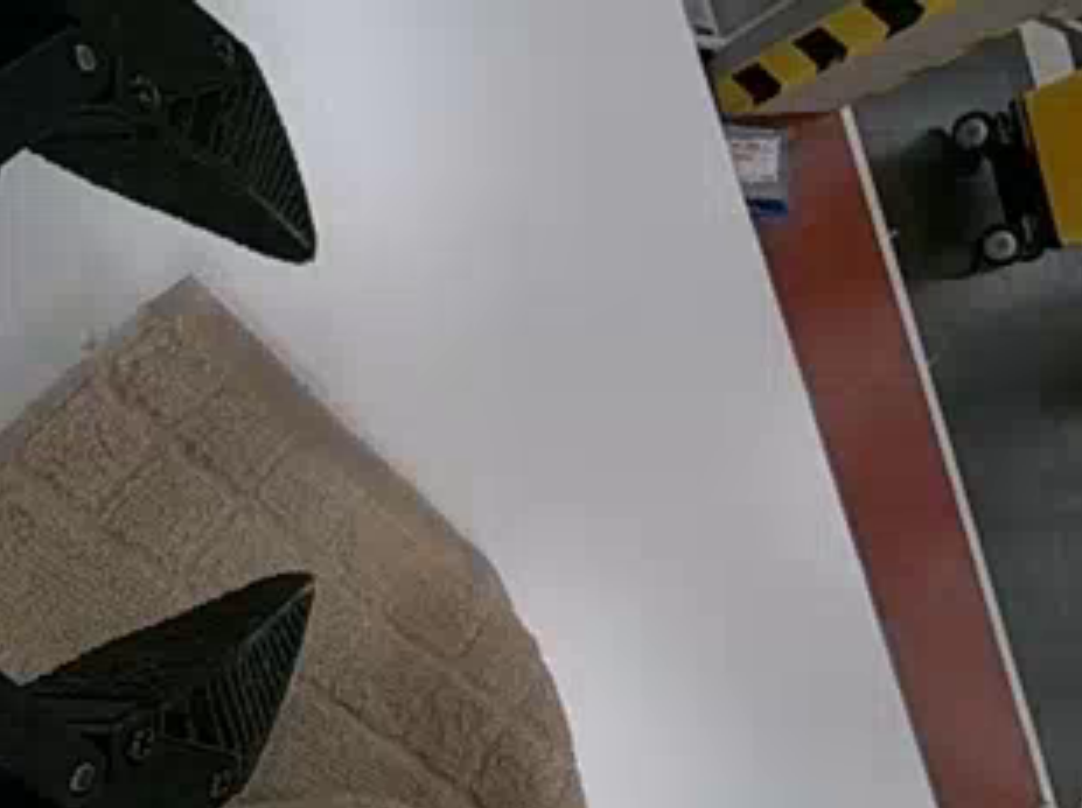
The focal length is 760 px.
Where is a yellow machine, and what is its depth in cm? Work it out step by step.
Position in the image: (1069, 148)
Opposite edges: (1040, 89), (1081, 241)
Size in the image = √((1081 − 1040)² + (241 − 89)²) = 157 px
Actual size ≈ 69.3 cm
Depth = focal length × actual size ÷ size in the image = 760 × 69.3 ÷ 157 = 335.5 cm
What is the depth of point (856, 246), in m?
2.60
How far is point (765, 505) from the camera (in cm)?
43.5
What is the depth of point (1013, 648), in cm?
301.3
